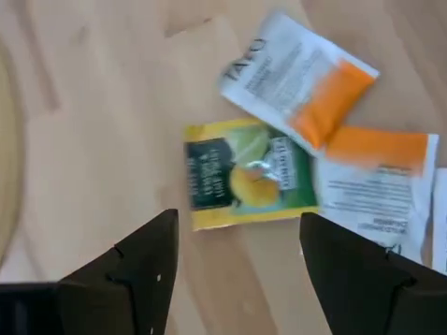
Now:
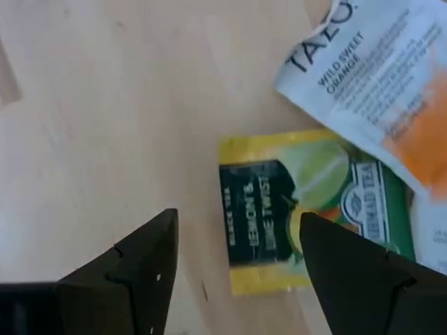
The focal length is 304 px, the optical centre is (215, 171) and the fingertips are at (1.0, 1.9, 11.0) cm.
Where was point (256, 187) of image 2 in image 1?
[209, 156]
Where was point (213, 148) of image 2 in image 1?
[181, 132]
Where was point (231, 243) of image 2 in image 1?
[193, 193]
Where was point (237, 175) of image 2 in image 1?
[196, 149]
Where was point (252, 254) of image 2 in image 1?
[207, 200]
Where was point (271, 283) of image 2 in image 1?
[220, 220]
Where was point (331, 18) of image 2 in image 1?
[250, 48]
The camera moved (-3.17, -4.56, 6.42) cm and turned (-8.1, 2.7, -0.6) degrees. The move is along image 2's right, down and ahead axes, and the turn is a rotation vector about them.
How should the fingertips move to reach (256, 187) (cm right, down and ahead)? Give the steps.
Same point in image 1: (209, 156)
Lens distortion: small
Corrected for the turn = (209, 156) rotated by (8.1, -2.7, 0.6) degrees = (195, 112)
Shift in y = 112 − 187 = -75 px
Pixels from centre = 112 − 171 = -59 px
Depth = (focal length × move down − pixels from centre × move ahead) / shift = (304 × (-4.56) − (-59) × 6.42) / (-75) = (-1386.24 − (-378.78)) / (-75) = -1007.46 / (-75) = 13.4 cm
Right of the camera = (x − centre x) × depth / focal length = (256 − 215) × 13.4 / 304 = 1.8 cm
Down from the camera = (y − centre y) × depth / focal length = (187 − 171) × 13.4 / 304 = 0.7 cm
Offset = (right, down, depth) − fingertips = (1.8, 0.7, 13.4) − (1.0, 1.9, 11.0) = (0.8, -1.2, 2.4) cm
Is that point where the fingertips would close? no
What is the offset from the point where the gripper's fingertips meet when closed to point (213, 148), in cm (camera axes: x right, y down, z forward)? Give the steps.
Same point in image 1: (181, 132)
Lens distortion: small
Corrected for the turn = (181, 132) rotated by (8.1, -2.7, 0.6) degrees = (166, 86)
Shift in y = 86 − 148 = -62 px
Pixels from centre = 86 − 171 = -85 px
Depth = (focal length × move down − pixels from centre × move ahead) / shift = (304 × (-4.56) − (-85) × 6.42) / (-62) = (-1386.24 − (-545.7)) / (-62) = -840.54 / (-62) = 13.6 cm
Right of the camera = (x − centre x) × depth / focal length = (213 − 215) × 13.6 / 304 = -0.1 cm
Down from the camera = (y − centre y) × depth / focal length = (148 − 171) × 13.6 / 304 = -1.0 cm
Offset = (right, down, depth) − fingertips = (-0.1, -1.0, 13.6) − (1.0, 1.9, 11.0) = (-1.1, -2.9, 2.6) cm
Is that point where the fingertips would close? no
